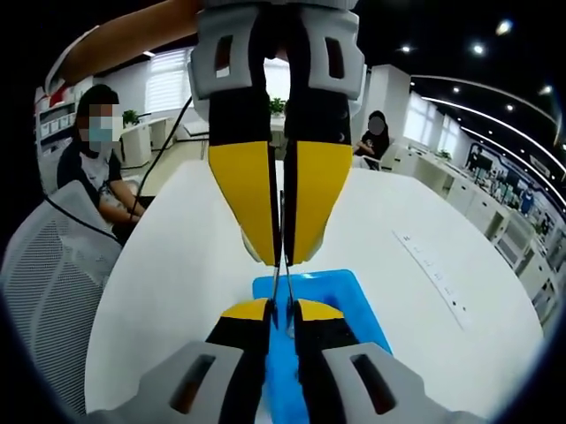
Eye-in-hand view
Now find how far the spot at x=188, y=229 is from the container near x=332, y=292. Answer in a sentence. The distance from the container near x=332, y=292 to the spot at x=188, y=229 is 0.27 m.
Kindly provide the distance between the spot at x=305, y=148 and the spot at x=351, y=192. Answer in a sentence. As the crow flies, the spot at x=305, y=148 to the spot at x=351, y=192 is 0.53 m.
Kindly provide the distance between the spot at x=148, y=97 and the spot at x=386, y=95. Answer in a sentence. Measured in 3D, the distance from the spot at x=148, y=97 to the spot at x=386, y=95 is 5.57 m.
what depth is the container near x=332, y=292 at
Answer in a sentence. In this image, the depth of the container near x=332, y=292 is roughly 0.23 m.
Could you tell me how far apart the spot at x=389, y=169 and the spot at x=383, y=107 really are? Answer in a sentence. The straight-line distance between the spot at x=389, y=169 and the spot at x=383, y=107 is 1.42 m.
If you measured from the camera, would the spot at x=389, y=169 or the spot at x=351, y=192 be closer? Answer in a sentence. Comparing the spot at x=389, y=169 with the spot at x=351, y=192, the nearer to the camera is the spot at x=351, y=192.
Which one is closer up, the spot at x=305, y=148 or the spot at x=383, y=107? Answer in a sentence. For the spot at x=305, y=148 versus the spot at x=383, y=107, closer to the camera is the spot at x=305, y=148.
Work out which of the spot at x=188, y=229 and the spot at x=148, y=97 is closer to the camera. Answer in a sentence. From the camera's viewpoint, the closer of the spot at x=188, y=229 and the spot at x=148, y=97 is the spot at x=188, y=229.
